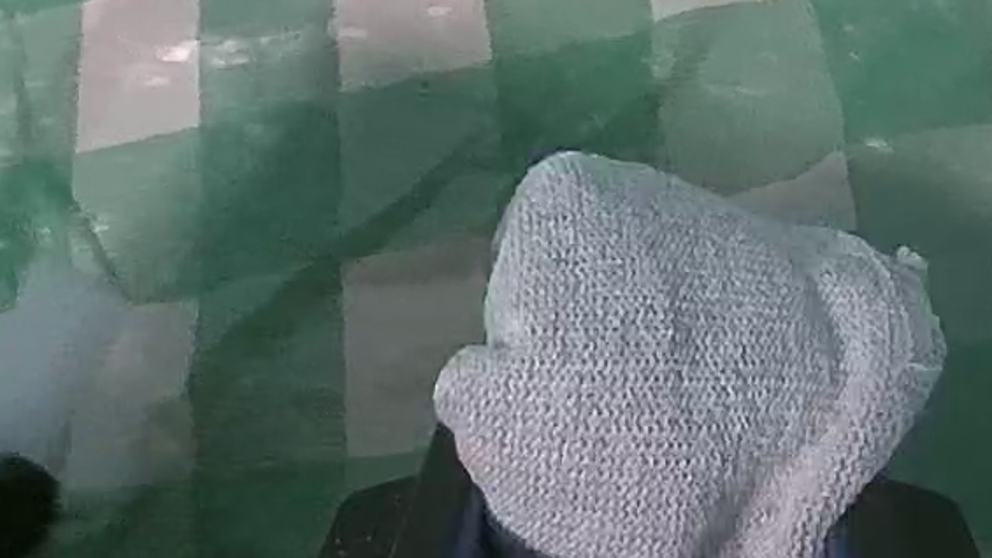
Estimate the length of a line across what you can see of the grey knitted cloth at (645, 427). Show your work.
True size ~ 3.8 cm
Opposite edges: (460, 352), (846, 508)
Size in pixels = sqrt((846 - 460)**2 + (508 - 352)**2) = 416 px
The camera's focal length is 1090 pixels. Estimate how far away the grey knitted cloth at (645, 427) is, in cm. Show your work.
Depth = focal length * true size / size in pixels = 1090 * 3.8 / 416 = 10.0 cm
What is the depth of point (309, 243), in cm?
18.6
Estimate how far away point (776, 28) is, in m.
0.188
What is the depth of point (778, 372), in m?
0.095
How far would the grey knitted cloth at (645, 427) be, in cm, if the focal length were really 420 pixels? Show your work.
Depth = focal length * true size / size in pixels = 420 * 3.8 / 416 = 3.8 cm
